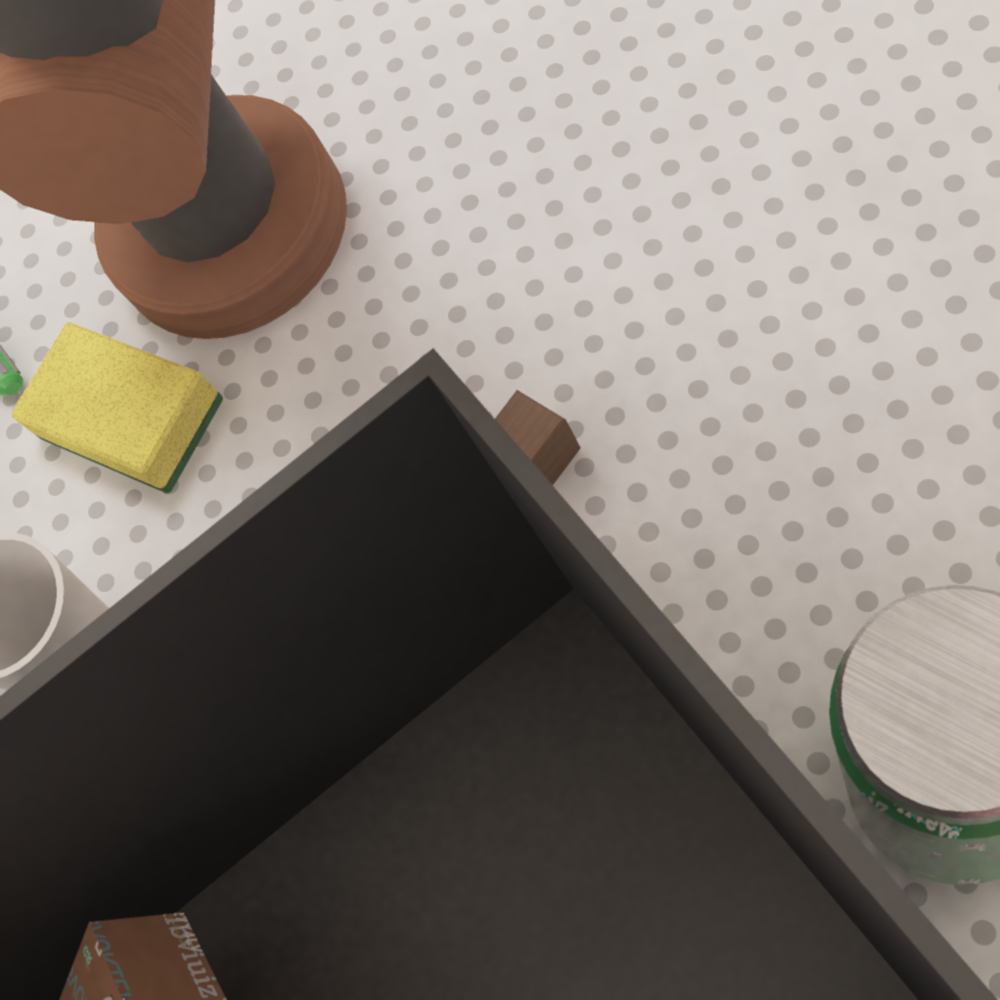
[request] Depth estimate for the sponge at (118, 406), please.
[reply] 75.1 cm.
[request] What's the depth of the spot at pixel (236, 965) in this frame?
[reply] 66.0 cm.
[request] How far is the spot at pixel (488, 582) from me, looking through this camera?
[reply] 62.6 cm.
[request] how far behind the spot at pixel (833, 777), depth-wise, is the spot at pixel (239, 301)?
[reply] 12.6 cm.
